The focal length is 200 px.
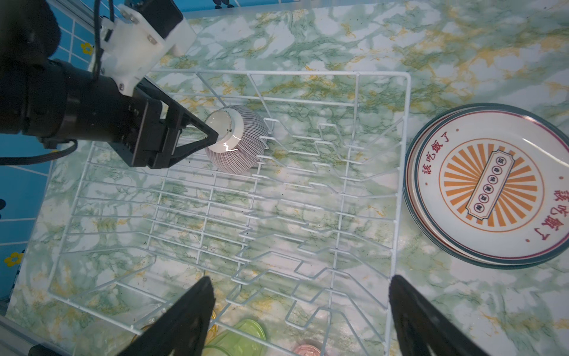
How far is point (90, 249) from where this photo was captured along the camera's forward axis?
422 mm

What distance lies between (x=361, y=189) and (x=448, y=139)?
0.131 metres

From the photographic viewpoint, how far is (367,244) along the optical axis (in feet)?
0.988

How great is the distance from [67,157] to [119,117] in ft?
1.635

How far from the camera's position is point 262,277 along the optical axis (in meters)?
0.329

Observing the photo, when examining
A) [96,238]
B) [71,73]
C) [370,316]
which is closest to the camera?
[370,316]

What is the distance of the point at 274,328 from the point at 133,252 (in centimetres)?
31.5

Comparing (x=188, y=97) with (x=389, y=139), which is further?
(x=188, y=97)

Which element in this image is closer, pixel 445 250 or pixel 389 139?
pixel 445 250

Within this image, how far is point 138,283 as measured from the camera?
14.96 inches

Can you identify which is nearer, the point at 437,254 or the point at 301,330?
the point at 437,254

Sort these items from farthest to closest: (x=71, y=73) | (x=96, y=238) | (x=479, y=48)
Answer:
1. (x=96, y=238)
2. (x=479, y=48)
3. (x=71, y=73)

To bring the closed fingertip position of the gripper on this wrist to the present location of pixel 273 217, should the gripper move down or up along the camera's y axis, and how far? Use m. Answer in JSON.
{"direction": "down", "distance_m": 0.022}

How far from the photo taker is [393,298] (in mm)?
86

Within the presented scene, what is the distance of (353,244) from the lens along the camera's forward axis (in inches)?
12.03

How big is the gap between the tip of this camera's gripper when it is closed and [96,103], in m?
0.222

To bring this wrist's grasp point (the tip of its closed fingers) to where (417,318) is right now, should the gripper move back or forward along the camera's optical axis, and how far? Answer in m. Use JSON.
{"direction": "back", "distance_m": 0.024}

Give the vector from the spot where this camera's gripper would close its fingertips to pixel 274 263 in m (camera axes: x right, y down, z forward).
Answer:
(-0.043, 0.090, 0.234)

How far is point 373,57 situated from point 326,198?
24.8 centimetres

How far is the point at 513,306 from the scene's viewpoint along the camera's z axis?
250mm

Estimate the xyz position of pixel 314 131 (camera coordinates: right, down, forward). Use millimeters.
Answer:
(24, -68, 352)

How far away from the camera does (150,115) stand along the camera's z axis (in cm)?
19.1

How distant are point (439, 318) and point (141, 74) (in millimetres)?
274

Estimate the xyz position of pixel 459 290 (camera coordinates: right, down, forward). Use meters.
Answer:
(0.211, 0.148, 0.265)

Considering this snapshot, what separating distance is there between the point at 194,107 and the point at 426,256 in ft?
1.615

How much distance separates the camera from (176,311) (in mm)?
70

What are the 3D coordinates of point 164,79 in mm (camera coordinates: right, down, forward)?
(-319, -202, 459)
